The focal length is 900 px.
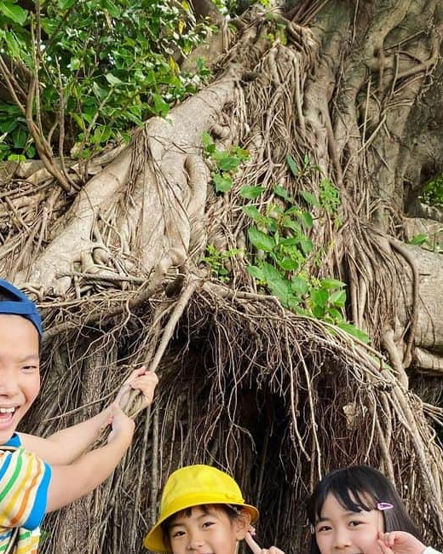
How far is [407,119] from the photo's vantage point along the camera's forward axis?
494 centimetres

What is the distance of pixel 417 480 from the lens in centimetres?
272

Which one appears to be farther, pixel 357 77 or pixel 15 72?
pixel 357 77

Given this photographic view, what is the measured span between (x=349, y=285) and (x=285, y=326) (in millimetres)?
1088

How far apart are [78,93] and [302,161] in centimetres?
107

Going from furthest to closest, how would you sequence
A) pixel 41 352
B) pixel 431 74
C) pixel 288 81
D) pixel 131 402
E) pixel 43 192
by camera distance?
pixel 431 74, pixel 288 81, pixel 43 192, pixel 41 352, pixel 131 402

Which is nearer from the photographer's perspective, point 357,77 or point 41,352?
point 41,352

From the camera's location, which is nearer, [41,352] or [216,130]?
[41,352]

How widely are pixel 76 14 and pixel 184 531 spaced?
5.85 feet

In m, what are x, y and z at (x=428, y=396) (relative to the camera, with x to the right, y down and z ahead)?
(1.04, 0.60, 4.48)

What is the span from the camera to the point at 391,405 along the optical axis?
2.72 metres

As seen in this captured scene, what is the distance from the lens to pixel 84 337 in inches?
105

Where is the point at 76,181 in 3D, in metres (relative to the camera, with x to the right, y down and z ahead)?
(-0.54, -0.36, 3.37)

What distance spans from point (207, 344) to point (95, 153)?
1.08 m

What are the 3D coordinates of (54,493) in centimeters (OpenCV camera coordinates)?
(-33, 43, 177)

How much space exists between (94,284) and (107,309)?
0.55 ft

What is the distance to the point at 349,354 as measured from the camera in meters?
2.69

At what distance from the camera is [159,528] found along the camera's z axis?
7.73 ft

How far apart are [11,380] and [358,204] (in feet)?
8.72

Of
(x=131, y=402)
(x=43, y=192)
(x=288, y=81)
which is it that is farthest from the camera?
(x=288, y=81)

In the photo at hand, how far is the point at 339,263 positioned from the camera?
3674 millimetres

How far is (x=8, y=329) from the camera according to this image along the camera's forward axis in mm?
1713

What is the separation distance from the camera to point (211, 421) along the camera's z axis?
298 cm
